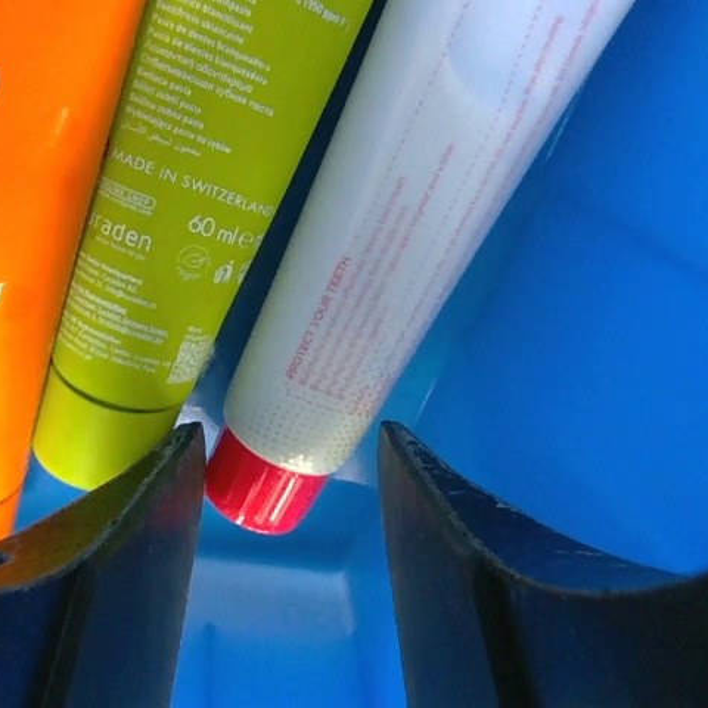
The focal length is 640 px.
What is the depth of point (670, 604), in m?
0.039
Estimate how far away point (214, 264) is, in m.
0.116
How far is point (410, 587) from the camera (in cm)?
10.4
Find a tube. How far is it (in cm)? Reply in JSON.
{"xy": [475, 67], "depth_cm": 10.1}
